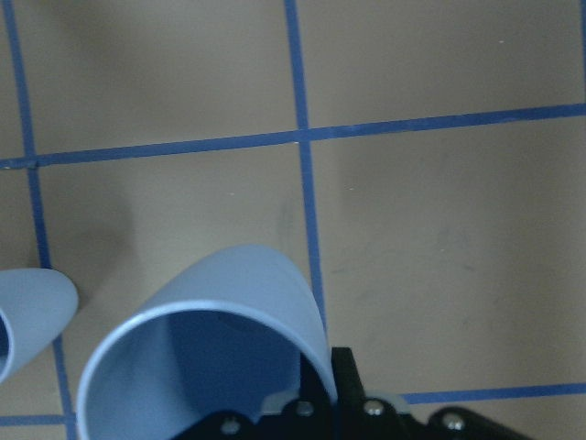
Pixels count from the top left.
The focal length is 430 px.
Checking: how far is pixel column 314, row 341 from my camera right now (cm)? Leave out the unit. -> 14.4
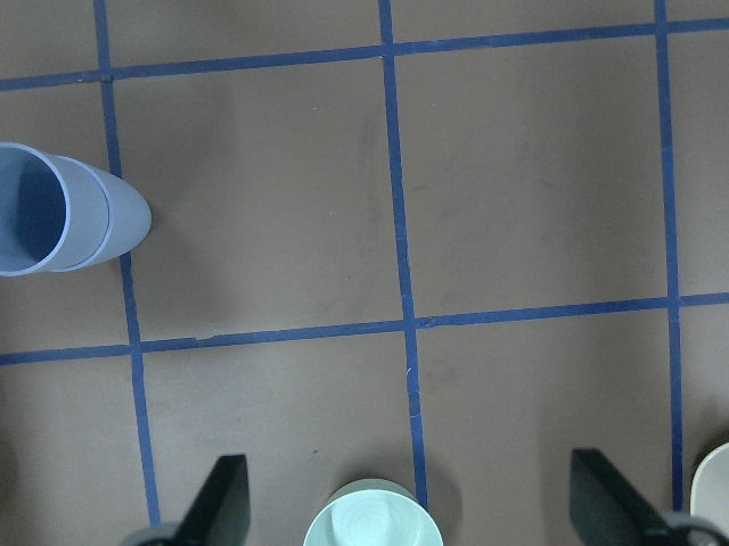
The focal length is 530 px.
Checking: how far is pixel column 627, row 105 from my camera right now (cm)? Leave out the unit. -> 45.8
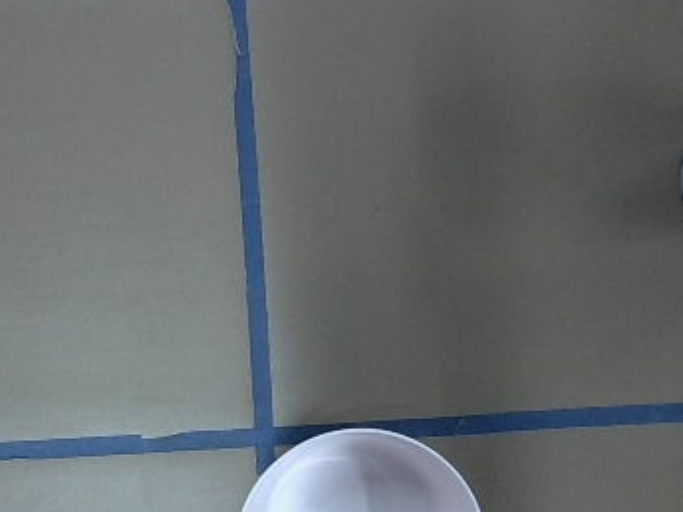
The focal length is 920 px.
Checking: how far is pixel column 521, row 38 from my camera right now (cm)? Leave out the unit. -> 48.5
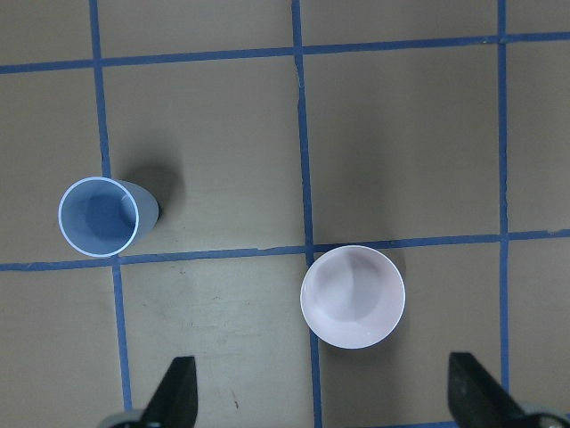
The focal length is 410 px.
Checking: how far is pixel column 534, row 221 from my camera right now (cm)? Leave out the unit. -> 51.0
